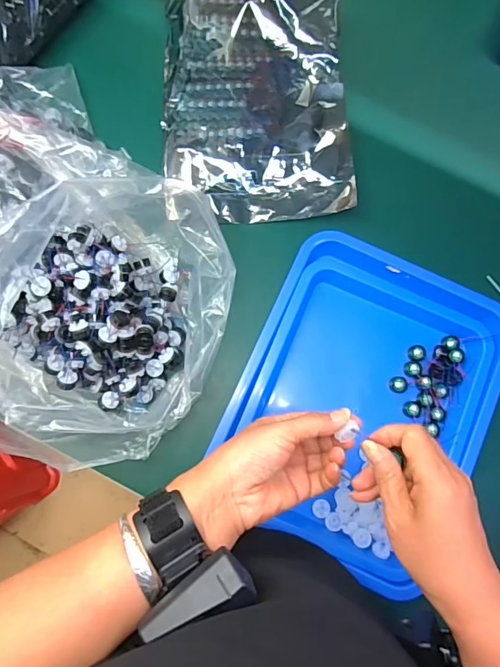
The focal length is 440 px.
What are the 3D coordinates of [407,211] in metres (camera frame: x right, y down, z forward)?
(0.225, -0.174, 0.628)

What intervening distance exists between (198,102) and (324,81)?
181 millimetres

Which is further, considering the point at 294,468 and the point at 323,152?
the point at 323,152

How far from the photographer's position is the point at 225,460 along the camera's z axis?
321mm

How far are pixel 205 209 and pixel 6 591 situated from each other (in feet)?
1.318

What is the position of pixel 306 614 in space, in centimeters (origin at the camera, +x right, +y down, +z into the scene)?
(3.6, 18.1, 28.7)

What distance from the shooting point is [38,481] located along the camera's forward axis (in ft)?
3.952

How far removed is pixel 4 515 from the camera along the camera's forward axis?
1.152 metres

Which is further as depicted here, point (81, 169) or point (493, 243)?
point (493, 243)

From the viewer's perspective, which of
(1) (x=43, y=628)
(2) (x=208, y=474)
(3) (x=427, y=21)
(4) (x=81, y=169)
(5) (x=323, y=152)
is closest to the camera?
(1) (x=43, y=628)

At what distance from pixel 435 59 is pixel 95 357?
2.193 feet

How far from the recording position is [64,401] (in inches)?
20.25

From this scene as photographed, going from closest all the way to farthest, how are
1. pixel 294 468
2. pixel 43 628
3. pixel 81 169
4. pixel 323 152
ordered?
1. pixel 43 628
2. pixel 294 468
3. pixel 81 169
4. pixel 323 152

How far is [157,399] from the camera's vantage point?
56.0 cm

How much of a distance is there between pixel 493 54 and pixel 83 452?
80.6 cm

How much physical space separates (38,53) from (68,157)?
0.231 m

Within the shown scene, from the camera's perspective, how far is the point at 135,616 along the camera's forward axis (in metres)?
0.277

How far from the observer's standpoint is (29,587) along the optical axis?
0.877 ft

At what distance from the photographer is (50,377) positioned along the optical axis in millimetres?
515

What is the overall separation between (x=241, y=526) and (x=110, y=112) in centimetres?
73.0

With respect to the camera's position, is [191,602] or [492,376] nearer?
[191,602]

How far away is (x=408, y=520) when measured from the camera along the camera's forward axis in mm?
308

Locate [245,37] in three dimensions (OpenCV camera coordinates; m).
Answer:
(-0.006, -0.408, 0.604)
